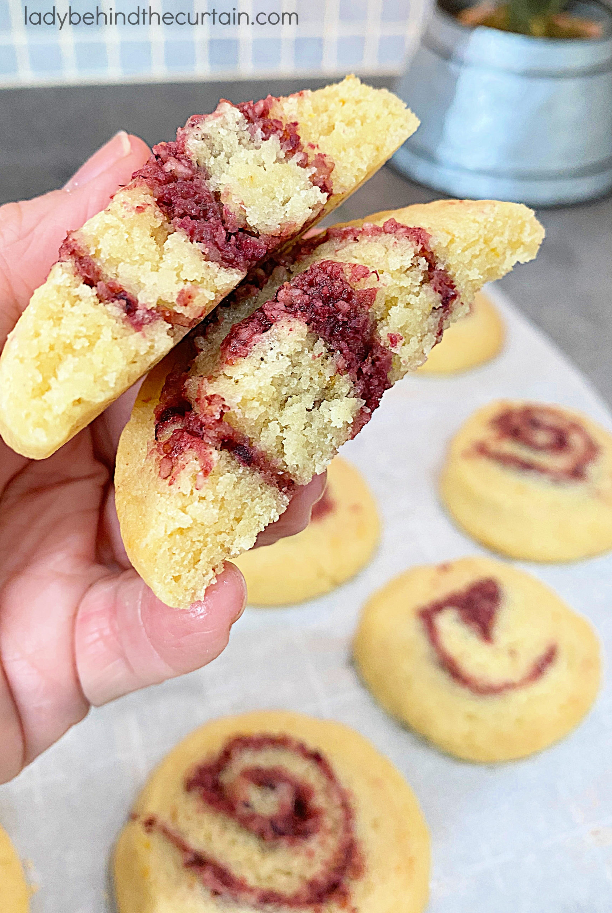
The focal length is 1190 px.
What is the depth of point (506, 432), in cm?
36.2
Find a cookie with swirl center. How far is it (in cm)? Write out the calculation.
Position in the image: (479, 658)
Edges: (360, 622), (596, 695)
Size in the image = √((596 − 360)² + (695 − 622)²) = 247 px
True size ≈ 6.3 cm
Depth = focal length × true size ÷ size in the image = 1190 × 6.3 ÷ 247 = 30.4 cm
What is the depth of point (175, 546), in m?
0.202
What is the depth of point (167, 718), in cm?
29.8
